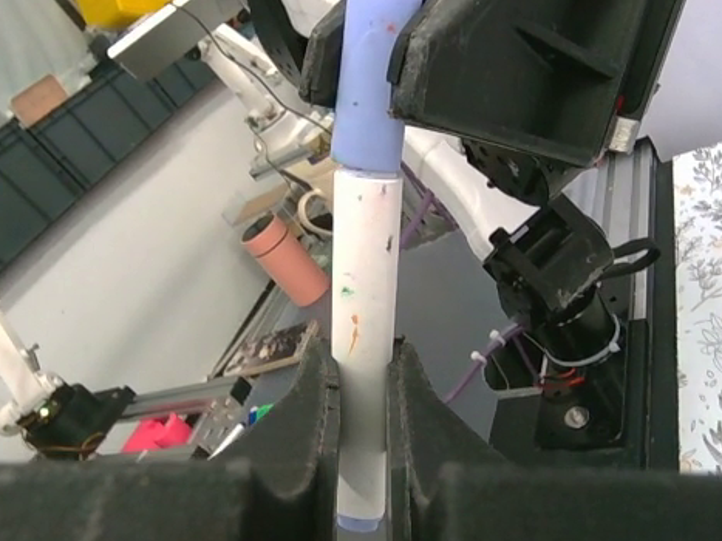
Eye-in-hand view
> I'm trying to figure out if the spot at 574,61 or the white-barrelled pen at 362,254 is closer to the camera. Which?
white-barrelled pen at 362,254
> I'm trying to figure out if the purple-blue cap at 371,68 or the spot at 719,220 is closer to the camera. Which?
purple-blue cap at 371,68
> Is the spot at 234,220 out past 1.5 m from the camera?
yep
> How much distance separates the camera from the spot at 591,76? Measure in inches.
5.8
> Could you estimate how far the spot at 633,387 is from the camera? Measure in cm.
45.9
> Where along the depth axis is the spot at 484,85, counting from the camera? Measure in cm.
11.5
